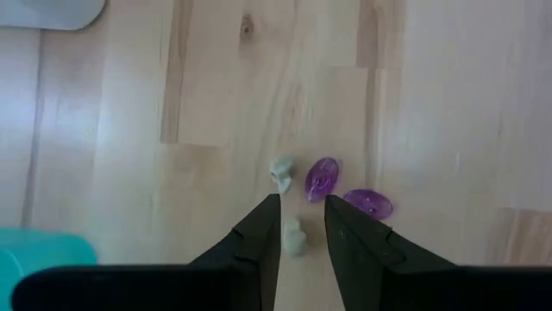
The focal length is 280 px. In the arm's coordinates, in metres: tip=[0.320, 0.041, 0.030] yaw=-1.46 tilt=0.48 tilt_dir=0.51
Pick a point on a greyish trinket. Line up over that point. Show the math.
Greyish trinket: at (293, 235)
Going straight down, the gripper lands at: (312, 201)
Error right in the image ~ -0.010 m
Error up in the image ~ -0.018 m
Image right, in the arm's axes = (cos(yaw), sin(yaw)) = (cos(-1.46), sin(-1.46)) = (0.111, -0.994)
Image up, in the arm's axes = (-sin(yaw), cos(yaw)) = (0.994, 0.111)
Move = error right * image right + error up * image up = -0.010 * (0.111, -0.994) + (-0.018) * (0.994, 0.111) = (-0.019, 0.008) m
Goal = tip + move = (0.320, 0.041) + (-0.019, 0.008) = (0.301, 0.049) m
Distance to move = sqrt((-0.019)**2 + 0.008**2) = 0.021 m
Already lined up (within 0.02 m)? 0.021 >= 0.02, so no
